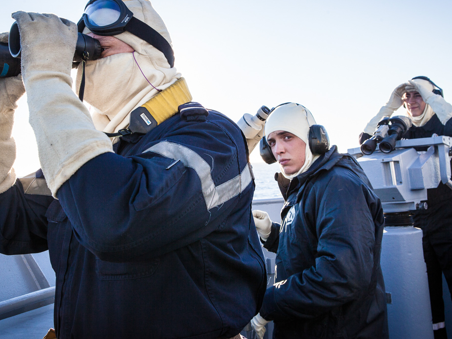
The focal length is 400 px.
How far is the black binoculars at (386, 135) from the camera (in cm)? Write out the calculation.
Edges: (399, 115), (367, 154)
Real span ≈ 34.3 cm
Apparent span = √((399 - 367)² + (154 - 115)²) = 50 px
Depth = focal length · real span / apparent span = 400 · 34.3 / 50 = 274.4 cm
